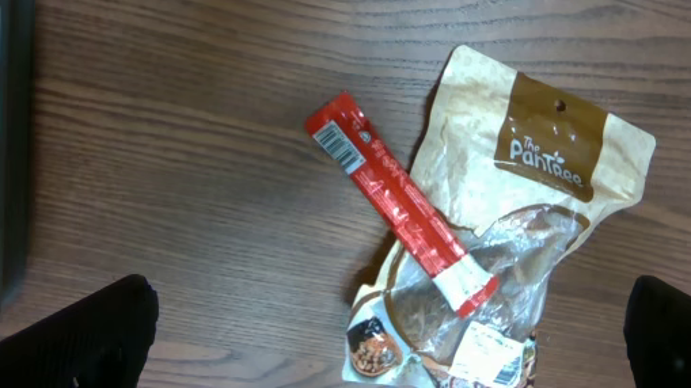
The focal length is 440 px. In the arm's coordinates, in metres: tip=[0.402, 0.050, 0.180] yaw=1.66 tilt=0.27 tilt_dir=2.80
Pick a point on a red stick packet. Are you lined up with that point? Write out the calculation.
Red stick packet: at (338, 128)
Spot straight below the gripper: (349, 138)
Gap right in the image: about -0.007 m
Gap up in the image: about 0.006 m
Image right, in the arm's axes = (cos(yaw), sin(yaw)) = (cos(1.66), sin(1.66)) = (-0.089, 0.996)
Image up, in the arm's axes = (-sin(yaw), cos(yaw)) = (-0.996, -0.089)
Move = gap right * image right + gap up * image up = -0.007 * (-0.089, 0.996) + 0.006 * (-0.996, -0.089) = (-0.005, -0.008) m
Goal = tip + move = (0.402, 0.050) + (-0.005, -0.008) = (0.397, 0.042) m
Distance to move = sqrt((-0.005)^2 + (-0.008)^2) = 0.009 m
Lined up (within 0.02 m)? 0.009 < 0.02, so yes
